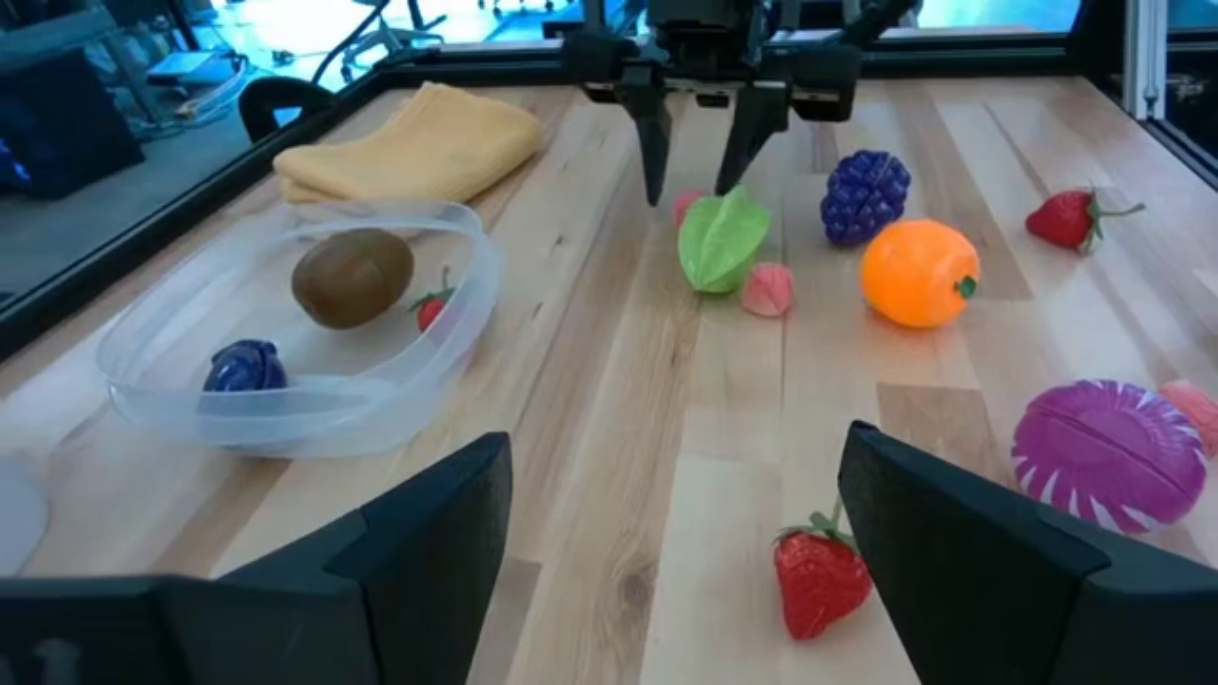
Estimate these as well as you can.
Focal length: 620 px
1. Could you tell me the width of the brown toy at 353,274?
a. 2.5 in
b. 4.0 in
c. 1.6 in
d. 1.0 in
a
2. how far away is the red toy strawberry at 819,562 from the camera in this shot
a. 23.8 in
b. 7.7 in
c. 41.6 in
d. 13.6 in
b
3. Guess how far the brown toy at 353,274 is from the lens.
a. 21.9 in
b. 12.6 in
b
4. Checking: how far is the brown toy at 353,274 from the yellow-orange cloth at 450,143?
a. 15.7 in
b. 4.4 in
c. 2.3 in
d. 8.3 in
d
